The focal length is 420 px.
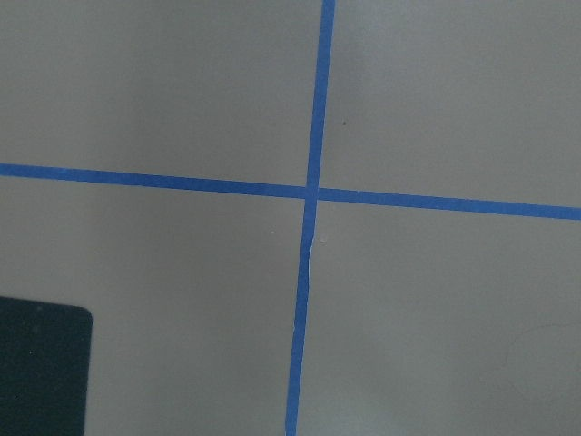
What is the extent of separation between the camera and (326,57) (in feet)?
1.067

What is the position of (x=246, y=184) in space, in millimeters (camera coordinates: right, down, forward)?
(-36, -25, 337)

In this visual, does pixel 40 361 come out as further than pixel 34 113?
Yes

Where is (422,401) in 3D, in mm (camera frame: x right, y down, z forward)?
(111, 157, 354)

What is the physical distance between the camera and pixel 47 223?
34.3 cm

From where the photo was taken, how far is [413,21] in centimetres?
32.1

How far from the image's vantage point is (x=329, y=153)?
1.092ft

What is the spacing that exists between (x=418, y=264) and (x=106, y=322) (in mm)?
263

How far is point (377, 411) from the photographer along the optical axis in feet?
1.165

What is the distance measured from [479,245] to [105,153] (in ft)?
1.019

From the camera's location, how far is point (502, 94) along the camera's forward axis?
0.326 m

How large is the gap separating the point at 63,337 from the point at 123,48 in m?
0.243

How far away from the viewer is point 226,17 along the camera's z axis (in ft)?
1.061

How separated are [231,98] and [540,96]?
0.241 meters

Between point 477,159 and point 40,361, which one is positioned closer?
point 477,159

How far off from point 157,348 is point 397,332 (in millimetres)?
201

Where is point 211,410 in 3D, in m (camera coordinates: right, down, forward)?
(-0.067, 0.165, 0.358)

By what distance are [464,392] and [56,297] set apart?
0.351 meters

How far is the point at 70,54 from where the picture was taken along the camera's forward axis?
1.078 ft

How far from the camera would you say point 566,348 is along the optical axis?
347mm
